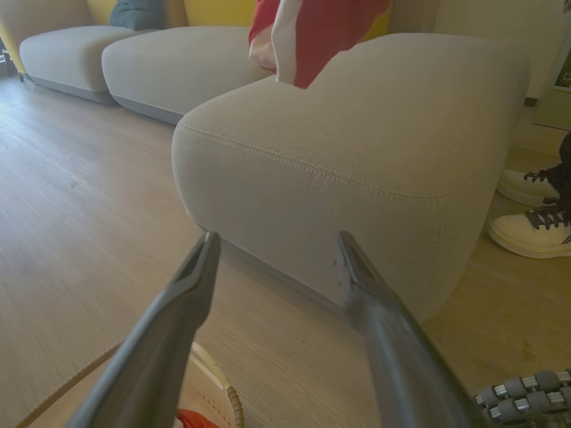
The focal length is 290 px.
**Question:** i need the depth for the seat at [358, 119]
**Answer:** 44.6 cm

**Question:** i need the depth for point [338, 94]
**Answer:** 51.7 cm

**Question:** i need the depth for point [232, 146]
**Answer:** 48.2 cm

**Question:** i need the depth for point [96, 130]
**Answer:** 136.2 cm

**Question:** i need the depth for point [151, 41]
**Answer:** 122.0 cm

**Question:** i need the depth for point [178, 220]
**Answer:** 84.4 cm

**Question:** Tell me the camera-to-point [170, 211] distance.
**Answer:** 88.0 cm

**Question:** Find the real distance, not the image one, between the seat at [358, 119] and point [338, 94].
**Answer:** 10.0 cm

